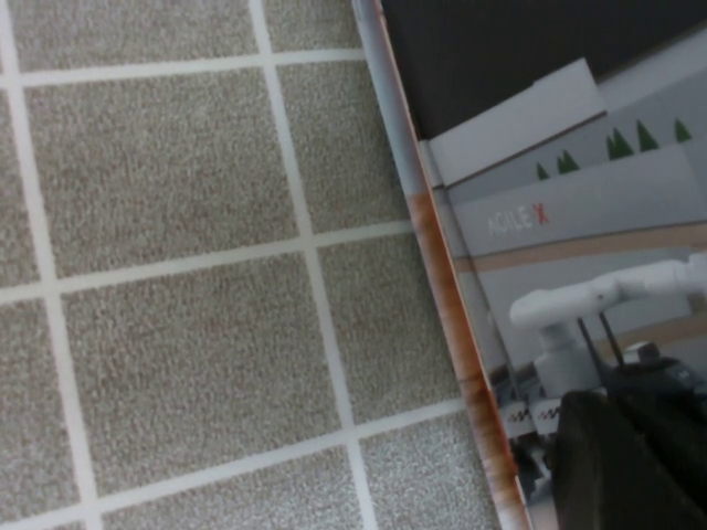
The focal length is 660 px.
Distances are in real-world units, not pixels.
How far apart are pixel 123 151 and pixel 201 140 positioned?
21mm

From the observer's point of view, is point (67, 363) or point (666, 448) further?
point (67, 363)

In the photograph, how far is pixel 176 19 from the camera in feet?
0.637

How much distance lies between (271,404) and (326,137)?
0.080 m

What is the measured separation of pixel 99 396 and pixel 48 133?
72mm

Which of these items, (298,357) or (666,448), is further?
(298,357)

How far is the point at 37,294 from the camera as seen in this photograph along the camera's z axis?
0.174 m

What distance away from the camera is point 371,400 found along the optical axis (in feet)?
0.626

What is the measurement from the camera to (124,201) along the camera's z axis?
0.182 meters

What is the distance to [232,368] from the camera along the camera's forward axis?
0.183 m

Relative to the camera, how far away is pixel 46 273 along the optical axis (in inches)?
6.89

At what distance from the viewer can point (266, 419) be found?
18.4 centimetres

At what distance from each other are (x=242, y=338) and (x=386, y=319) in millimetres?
42

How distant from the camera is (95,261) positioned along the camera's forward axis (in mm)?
178

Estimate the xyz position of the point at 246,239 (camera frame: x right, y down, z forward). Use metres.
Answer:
(-0.029, -0.010, 0.189)

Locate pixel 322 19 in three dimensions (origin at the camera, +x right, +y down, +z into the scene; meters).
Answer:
(-0.009, -0.078, 0.206)

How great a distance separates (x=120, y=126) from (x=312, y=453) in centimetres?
10.5

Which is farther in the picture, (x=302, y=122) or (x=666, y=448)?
(x=302, y=122)

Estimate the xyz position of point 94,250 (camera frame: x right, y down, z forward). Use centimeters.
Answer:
(-6.8, -0.6, 17.9)

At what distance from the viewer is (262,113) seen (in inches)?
7.76

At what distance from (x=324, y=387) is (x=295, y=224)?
0.155 feet
